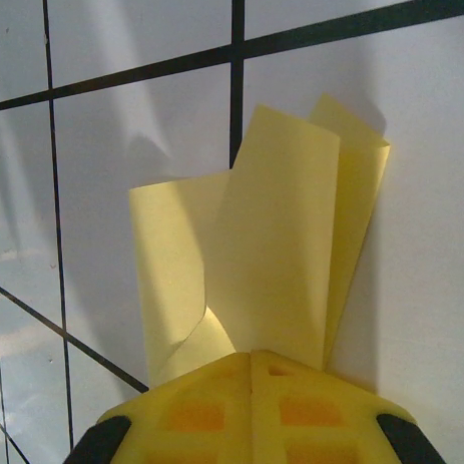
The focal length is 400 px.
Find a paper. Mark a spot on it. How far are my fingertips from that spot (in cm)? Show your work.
Where the fingertips would meet: at (249, 373), depth ~ 9.3 cm
Paper: at (247, 251), depth ~ 9.0 cm
Forward = object depth - fingertip depth = 9.0 - 9.3 = -0.3 cm
Right of the fingertips ~ -0.1 cm
Down from the fingertips ~ -2.9 cm
Straight-line distance = sqrt(forward**2 + right**2 + down**2) = sqrt((-0.3)**2 + (-0.1)**2 + (-2.9)**2) = 2.9 cm
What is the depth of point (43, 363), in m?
0.193
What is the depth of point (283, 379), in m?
0.075
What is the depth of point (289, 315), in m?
0.084
